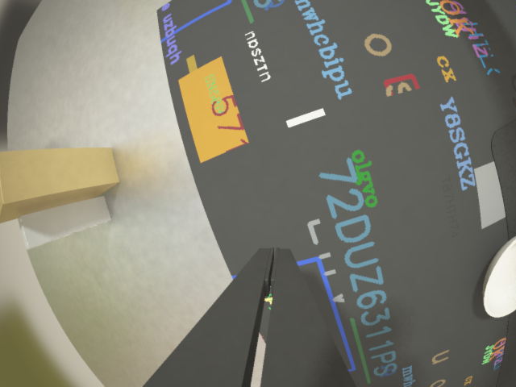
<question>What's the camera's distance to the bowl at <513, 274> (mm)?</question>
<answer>about 134 mm</answer>
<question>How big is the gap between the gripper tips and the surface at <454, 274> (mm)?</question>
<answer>about 151 mm</answer>
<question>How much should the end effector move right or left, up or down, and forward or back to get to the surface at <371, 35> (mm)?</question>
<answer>67 mm to the right; 143 mm up; 46 mm forward</answer>
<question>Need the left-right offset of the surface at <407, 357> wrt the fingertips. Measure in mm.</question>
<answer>125 mm to the right</answer>
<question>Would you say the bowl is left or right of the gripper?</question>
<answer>right</answer>
